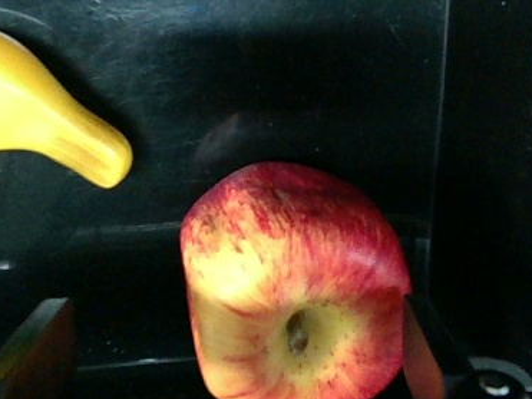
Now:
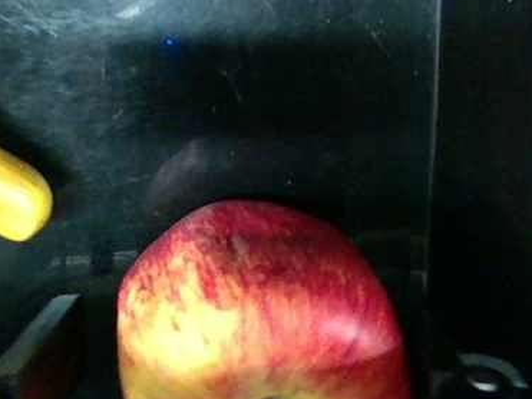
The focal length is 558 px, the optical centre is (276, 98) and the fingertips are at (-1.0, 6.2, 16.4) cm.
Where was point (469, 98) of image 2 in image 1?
[469, 82]
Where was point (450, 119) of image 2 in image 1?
[453, 100]
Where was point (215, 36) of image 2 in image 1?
[261, 26]
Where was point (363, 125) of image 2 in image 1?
[380, 104]
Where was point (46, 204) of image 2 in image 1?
[128, 159]
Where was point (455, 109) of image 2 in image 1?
[457, 91]
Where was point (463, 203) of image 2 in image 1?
[461, 168]
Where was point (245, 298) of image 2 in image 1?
[292, 231]
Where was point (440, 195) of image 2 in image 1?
[443, 163]
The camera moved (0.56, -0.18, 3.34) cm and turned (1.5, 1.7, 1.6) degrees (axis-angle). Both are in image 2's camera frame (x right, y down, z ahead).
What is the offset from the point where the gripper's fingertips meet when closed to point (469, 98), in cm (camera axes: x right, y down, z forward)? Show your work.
Same point in image 1: (469, 82)
Lens distortion: small
Without the rotation = (469, 82) rotated by (-1.5, -1.7, -1.6) degrees = (450, 92)
Disparity in x = 450 - 469 = -19 px
Pixels from centre = 450 - 276 = 174 px
Depth = (focal length × move right - pixels from centre × move ahead) / disparity = (558 × 0.56 - 174 × 3.34) / (-19) = (312.48 - 581.16) / (-19) = -268.68 / (-19) = 14.1 cm
Right of the camera = (x - centre x) × depth / focal length = (469 - 276) × 14.1 / 558 = 4.9 cm
Down from the camera = (y - centre y) × depth / focal length = (98 - 98) × 14.1 / 558 = 0.0 cm
From the fingertips = (right, down, depth) - fingertips = (4.9, 0.0, 14.1) - (-1.0, 6.2, 16.4) = (5.9, -6.2, -2.3) cm
Would the fingertips close on that exact spot? no
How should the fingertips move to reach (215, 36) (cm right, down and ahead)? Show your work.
Same point in image 1: (261, 26)
Lens distortion: small
Without the rotation = (261, 26) rotated by (-1.5, -1.7, -1.6) degrees = (243, 41)
Disparity in x = 243 - 215 = 28 px
Pixels from centre = 243 - 276 = -33 px
Depth = (focal length × move right - pixels from centre × move ahead) / disparity = (558 × 0.56 - (-33) × 3.34) / 28 = (312.48 - (-110.22)) / 28 = 422.7 / 28 = 15.1 cm
Right of the camera = (x - centre x) × depth / focal length = (215 - 276) × 15.1 / 558 = -1.7 cm
Down from the camera = (y - centre y) × depth / focal length = (36 - 98) × 15.1 / 558 = -1.7 cm
From the fingertips = (right, down, depth) - fingertips = (-1.7, -1.7, 15.1) - (-1.0, 6.2, 16.4) = (-0.7, -7.9, -1.3) cm
Would the fingertips close on that exact spot? no
